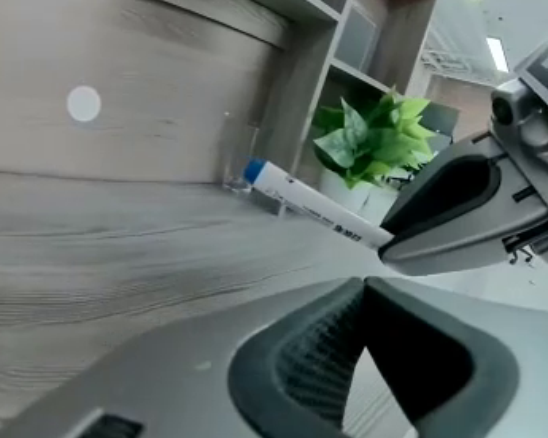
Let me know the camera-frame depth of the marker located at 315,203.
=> Roughly 0.135 meters.
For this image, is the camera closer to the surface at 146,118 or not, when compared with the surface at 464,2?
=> yep
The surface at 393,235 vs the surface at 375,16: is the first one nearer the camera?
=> yep
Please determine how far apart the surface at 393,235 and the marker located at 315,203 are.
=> I'd say 0.058 meters.
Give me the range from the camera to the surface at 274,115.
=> It's about 0.411 meters away.
